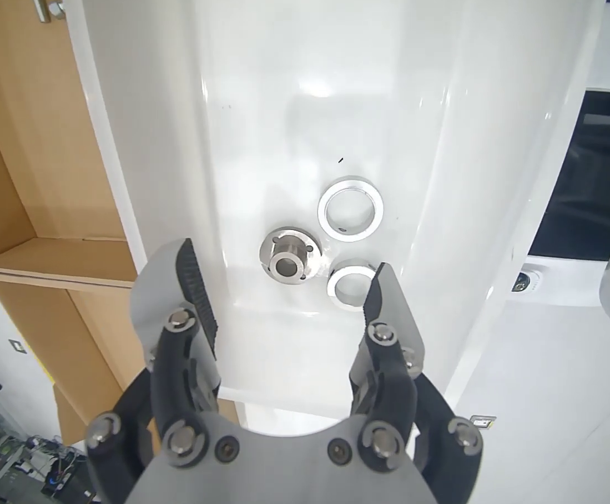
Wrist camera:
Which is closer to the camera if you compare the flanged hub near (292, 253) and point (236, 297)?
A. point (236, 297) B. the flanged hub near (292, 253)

B

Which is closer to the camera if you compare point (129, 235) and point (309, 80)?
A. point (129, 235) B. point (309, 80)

A

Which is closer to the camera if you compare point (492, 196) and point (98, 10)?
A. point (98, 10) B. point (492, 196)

A

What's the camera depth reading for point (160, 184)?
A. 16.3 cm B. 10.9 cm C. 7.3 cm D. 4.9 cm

A

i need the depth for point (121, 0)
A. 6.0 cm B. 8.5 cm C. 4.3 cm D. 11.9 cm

D

